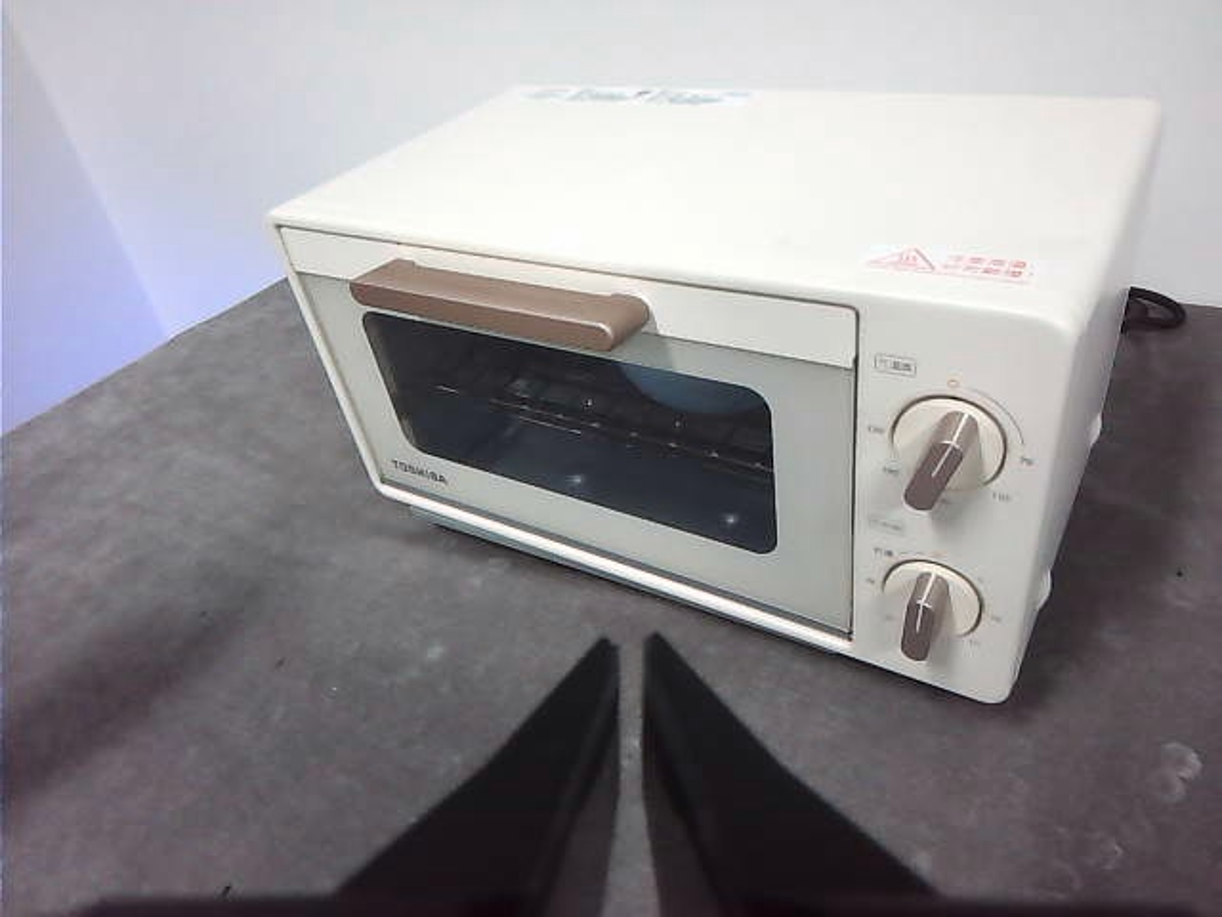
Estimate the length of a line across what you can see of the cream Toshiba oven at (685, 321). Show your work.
True size ≈ 26.4 cm
Edges: (635, 584), (729, 93)
Size in the image = sqrt((729 - 635)^2 + (584 - 93)^2) = 500 px
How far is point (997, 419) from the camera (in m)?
0.273
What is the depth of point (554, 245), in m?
0.339
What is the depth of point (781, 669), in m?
0.413
